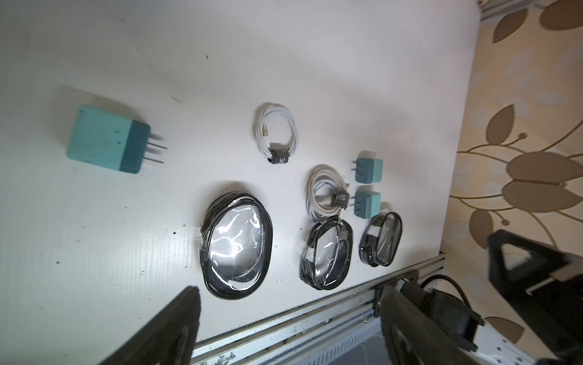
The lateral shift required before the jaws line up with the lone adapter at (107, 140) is 0.140 meters left.
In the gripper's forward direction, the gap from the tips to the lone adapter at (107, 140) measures 0.089 meters.
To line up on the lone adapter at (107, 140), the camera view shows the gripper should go up.
